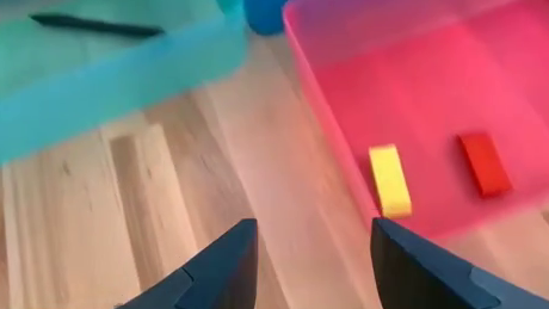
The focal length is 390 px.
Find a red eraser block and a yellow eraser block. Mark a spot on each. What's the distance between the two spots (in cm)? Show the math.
Red eraser block: pixel (483, 164), depth ≈ 26.7 cm
Yellow eraser block: pixel (392, 181), depth ≈ 26.8 cm
Offset in the image plane ≈ 6.5 cm
Depth offset = 26.8 - 26.7 = 0.1 cm
Distance = √(offset in the image plane² + depth offset²) = √(6.5² + 0.1²) = 6.5 cm
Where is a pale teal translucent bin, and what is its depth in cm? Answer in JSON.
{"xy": [50, 66], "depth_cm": 35.2}
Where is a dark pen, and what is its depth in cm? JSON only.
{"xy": [98, 25], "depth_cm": 36.3}
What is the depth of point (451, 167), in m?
0.277
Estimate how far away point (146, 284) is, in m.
0.260
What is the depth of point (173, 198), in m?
0.286
